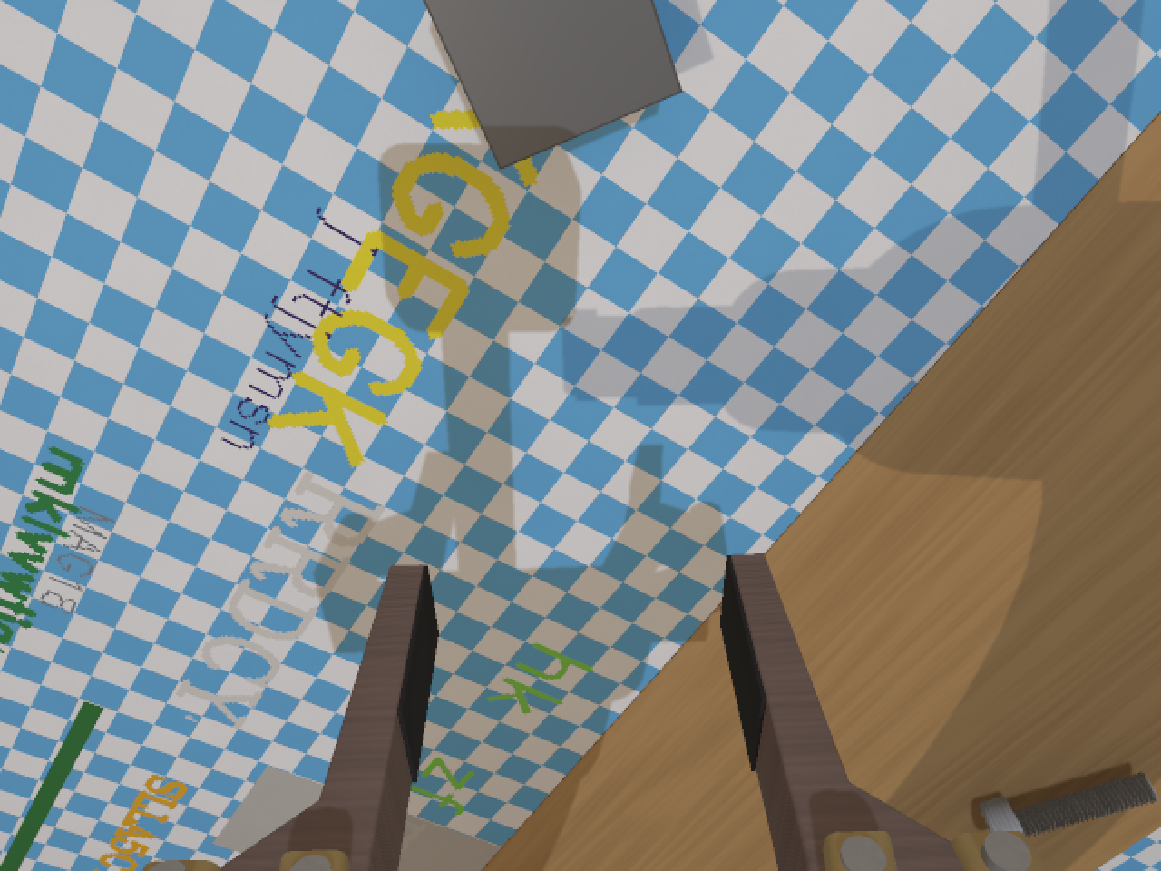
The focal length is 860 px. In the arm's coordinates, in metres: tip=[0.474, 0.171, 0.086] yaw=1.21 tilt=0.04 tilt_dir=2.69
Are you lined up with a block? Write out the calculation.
Block: pixel (554, 66)
Spot straight below the gripper: (570, 359)
Gap right in the picture ≈ -0.002 m
Gap up in the picture ≈ 0.070 m
Picture right, in the arm's axes = (cos(yaw), sin(yaw)) = (cos(1.21), sin(1.21)) = (0.353, 0.936)
Picture up, in the arm's axes = (-sin(yaw), cos(yaw)) = (-0.936, 0.353)
Move = gap right · picture right + gap up · picture up = -0.002 · (0.353, 0.936) + 0.070 · (-0.936, 0.353) = (-0.066, 0.023) m
Target = tip + move = (0.474, 0.171) + (-0.066, 0.023) = (0.408, 0.194) m
Distance to move = √((-0.066)² + 0.023²) = 0.070 m
Lined up (within 0.02 m)? 0.070 ≥ 0.02, so no
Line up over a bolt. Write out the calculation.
Bolt: pixel (1069, 806)
Spot straight below the gripper: (570, 359)
Gap right in the picture ≈ 0.163 m
Gap up in the picture ≈ -0.166 m
Picture right, in the arm's axes = (cos(yaw), sin(yaw)) = (cos(1.21), sin(1.21)) = (0.353, 0.936)
Picture up, in the arm's axes = (-sin(yaw), cos(yaw)) = (-0.936, 0.353)
Move = gap right · picture right + gap up · picture up = 0.163 · (0.353, 0.936) + (-0.166) · (-0.936, 0.353) = (0.213, 0.094) m
Target = tip + move = (0.474, 0.171) + (0.213, 0.094) = (0.687, 0.265) m
Distance to move = √(0.213² + 0.094²) = 0.233 m
Lined up before moving (within 0.02 m)? 0.233 ≥ 0.02, so no
